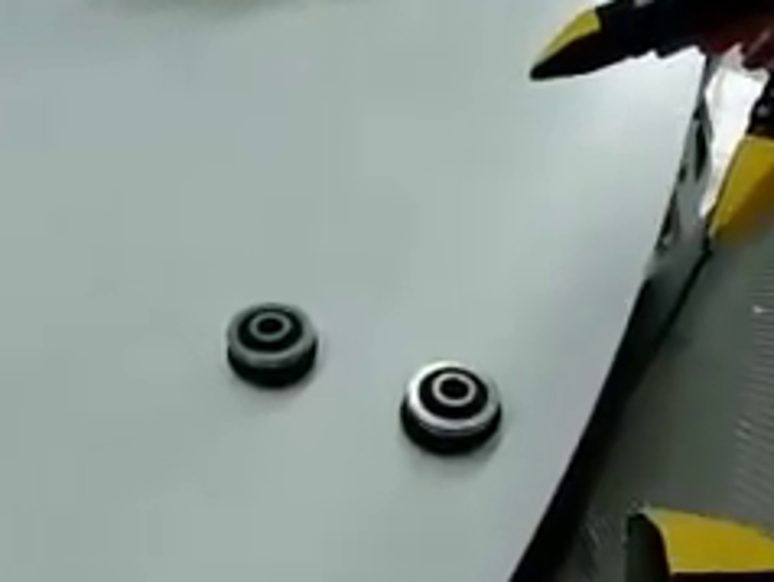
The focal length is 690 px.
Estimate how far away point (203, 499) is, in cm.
26.7
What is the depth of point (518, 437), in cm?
28.6
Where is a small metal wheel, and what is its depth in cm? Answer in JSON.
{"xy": [268, 336], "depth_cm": 32.0}
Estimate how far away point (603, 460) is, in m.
0.294
